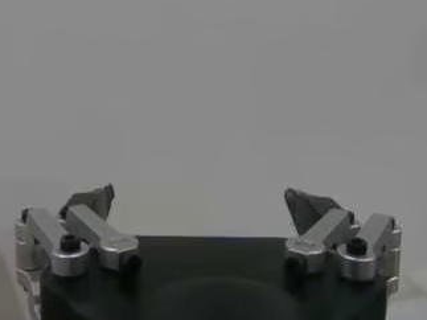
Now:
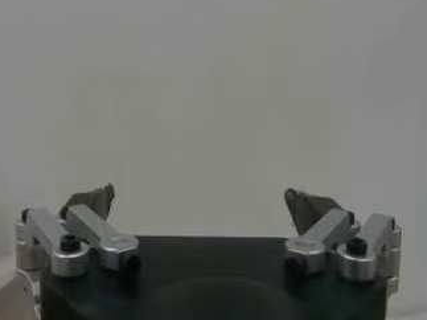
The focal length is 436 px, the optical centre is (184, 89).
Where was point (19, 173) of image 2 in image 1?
out of view
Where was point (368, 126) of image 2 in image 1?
[326, 123]
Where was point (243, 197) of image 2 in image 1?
[202, 191]
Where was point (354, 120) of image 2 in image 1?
[314, 118]
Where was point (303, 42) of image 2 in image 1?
[267, 38]
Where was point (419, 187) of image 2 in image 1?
[373, 184]
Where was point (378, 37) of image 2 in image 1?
[340, 36]
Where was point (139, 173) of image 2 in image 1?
[97, 165]
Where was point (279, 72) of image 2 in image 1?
[242, 66]
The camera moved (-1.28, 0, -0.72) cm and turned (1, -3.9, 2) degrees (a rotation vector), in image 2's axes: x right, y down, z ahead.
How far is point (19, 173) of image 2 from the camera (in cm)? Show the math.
Same point in image 1: out of view, so can't triangulate
Estimated depth ≈ 72.2 cm
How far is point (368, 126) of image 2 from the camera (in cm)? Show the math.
Same point in image 1: (326, 123)
Lens distortion: small
Without the rotation = (326, 123) rotated by (-1, 3.9, -2) degrees = (361, 126)
Shift in x = 361 - 368 = -7 px, too small to triangulate
Estimated depth ≈ 64.6 cm
